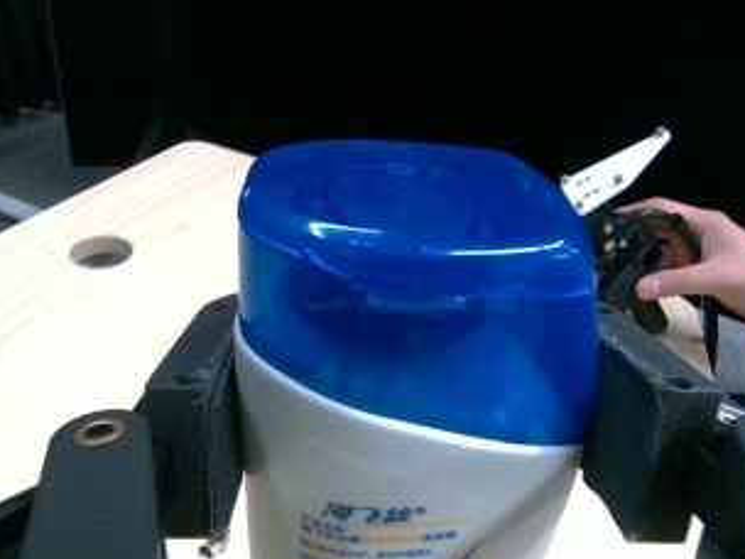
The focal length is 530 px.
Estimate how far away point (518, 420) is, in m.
0.072
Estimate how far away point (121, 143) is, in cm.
155.0
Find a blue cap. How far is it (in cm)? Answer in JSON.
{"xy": [417, 290], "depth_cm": 6.3}
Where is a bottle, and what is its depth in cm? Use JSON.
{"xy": [417, 344], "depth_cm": 6.6}
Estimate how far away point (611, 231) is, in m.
0.405
